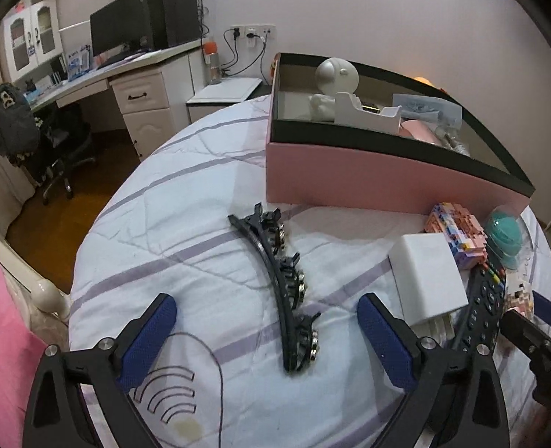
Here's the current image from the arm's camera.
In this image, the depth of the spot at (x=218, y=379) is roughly 8.0 centimeters.
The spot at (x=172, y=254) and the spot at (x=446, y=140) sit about 29.1 centimeters from each other.
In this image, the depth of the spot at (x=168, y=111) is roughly 83.1 centimeters.
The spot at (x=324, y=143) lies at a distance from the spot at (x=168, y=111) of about 98.4 centimeters.
